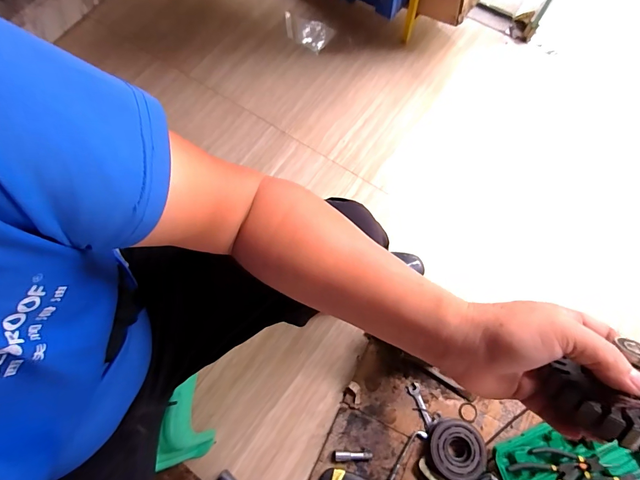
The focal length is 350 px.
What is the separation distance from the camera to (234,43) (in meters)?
1.200

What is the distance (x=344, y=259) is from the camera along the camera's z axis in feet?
0.922

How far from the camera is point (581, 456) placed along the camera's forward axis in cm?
68.8

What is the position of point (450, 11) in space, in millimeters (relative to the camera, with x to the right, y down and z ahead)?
(370, -647, 1003)

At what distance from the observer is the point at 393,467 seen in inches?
28.77

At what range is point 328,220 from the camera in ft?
1.023

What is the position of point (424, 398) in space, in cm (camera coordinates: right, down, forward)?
(23.2, 35.6, 76.6)

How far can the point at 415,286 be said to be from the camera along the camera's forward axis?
268mm

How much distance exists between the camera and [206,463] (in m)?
0.752

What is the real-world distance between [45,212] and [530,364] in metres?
0.302

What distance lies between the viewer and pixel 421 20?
114.6 cm

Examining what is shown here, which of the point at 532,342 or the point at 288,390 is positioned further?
the point at 288,390

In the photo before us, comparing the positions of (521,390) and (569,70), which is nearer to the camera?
(521,390)

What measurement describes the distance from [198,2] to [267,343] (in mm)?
1224

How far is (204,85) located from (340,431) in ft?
3.449

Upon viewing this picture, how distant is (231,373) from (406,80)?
984mm

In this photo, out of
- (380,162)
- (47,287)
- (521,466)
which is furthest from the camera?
(380,162)

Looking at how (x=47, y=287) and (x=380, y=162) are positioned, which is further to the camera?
(x=380, y=162)

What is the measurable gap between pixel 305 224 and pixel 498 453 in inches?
27.74

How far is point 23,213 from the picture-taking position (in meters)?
0.166

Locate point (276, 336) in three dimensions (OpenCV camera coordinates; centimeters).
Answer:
(-10.8, 24.2, 85.3)

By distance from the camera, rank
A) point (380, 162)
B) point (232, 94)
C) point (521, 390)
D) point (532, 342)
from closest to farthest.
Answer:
point (532, 342)
point (521, 390)
point (380, 162)
point (232, 94)

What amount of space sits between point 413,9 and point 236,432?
1254 millimetres
